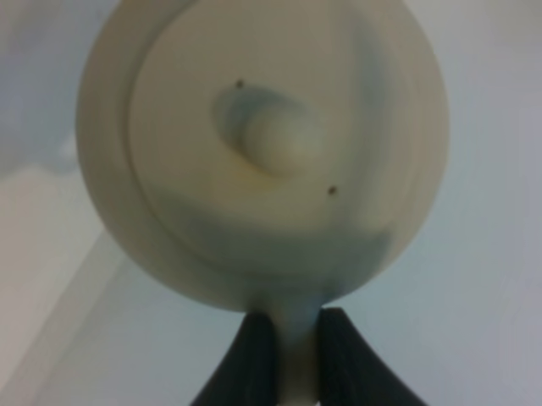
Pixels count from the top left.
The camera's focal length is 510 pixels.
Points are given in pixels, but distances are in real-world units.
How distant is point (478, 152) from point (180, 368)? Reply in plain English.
Roughly 21.9 centimetres.
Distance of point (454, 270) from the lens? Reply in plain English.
I'd say 31.1 centimetres.
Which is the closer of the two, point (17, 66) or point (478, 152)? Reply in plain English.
Point (17, 66) is in front.
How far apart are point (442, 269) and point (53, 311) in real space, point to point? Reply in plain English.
Somewhere around 23.6 centimetres.
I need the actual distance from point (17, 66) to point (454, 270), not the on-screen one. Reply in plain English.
~25.2 centimetres
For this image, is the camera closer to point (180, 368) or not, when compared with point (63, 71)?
no
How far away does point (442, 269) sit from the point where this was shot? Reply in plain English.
31.3 centimetres or so.
